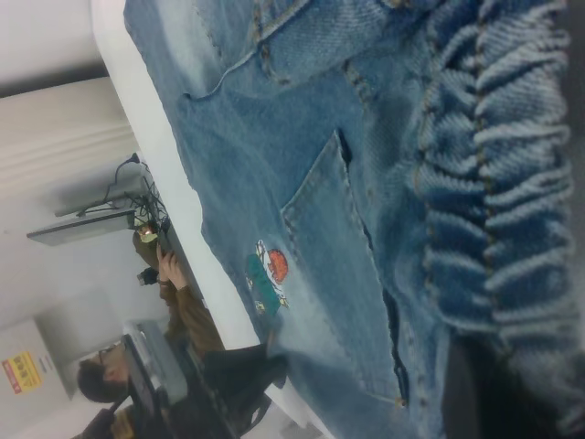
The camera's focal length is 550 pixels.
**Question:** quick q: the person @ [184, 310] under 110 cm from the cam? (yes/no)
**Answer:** no

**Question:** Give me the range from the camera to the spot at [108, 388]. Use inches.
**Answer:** 99.5 in

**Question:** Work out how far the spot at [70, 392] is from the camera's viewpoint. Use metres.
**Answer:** 3.506 m

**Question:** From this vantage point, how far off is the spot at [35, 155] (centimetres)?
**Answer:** 101.0 cm

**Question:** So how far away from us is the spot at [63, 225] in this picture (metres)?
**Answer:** 2.524 m

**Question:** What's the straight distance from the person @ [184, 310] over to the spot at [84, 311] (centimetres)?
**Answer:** 143.4 cm

